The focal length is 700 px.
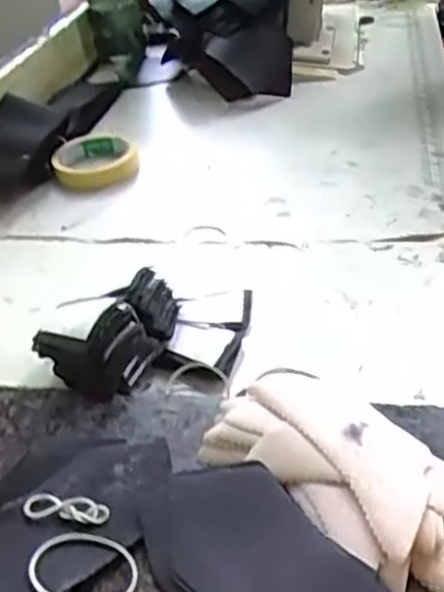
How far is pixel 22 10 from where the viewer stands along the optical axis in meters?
1.929

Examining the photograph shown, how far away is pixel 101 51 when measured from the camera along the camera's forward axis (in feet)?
3.487

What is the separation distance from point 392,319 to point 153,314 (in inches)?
7.11

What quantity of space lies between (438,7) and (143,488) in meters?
0.996

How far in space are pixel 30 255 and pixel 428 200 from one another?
1.246 ft

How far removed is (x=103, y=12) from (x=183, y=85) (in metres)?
0.194

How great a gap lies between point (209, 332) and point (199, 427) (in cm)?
10.5

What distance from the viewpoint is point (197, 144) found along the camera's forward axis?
82.9 cm

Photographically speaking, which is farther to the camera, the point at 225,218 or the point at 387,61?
the point at 387,61

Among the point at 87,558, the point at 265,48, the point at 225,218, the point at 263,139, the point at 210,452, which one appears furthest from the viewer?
the point at 265,48

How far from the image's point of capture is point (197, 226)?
67.7 centimetres

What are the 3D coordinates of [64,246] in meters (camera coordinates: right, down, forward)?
(-0.145, -0.046, 0.651)

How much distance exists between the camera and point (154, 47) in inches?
43.97

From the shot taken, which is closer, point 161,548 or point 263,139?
point 161,548

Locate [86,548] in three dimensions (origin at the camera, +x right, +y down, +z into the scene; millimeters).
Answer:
(-69, 129, 369)

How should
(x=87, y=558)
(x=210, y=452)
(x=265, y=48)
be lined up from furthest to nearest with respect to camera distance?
(x=265, y=48), (x=210, y=452), (x=87, y=558)

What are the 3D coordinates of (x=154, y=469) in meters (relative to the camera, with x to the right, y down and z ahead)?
(-0.038, 0.099, 0.406)

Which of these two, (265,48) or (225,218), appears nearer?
(225,218)

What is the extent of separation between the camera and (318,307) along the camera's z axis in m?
0.540

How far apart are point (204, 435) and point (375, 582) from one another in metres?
0.129

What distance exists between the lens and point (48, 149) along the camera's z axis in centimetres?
78.8

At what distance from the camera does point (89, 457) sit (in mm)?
418

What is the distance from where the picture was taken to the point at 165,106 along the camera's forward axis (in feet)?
3.111
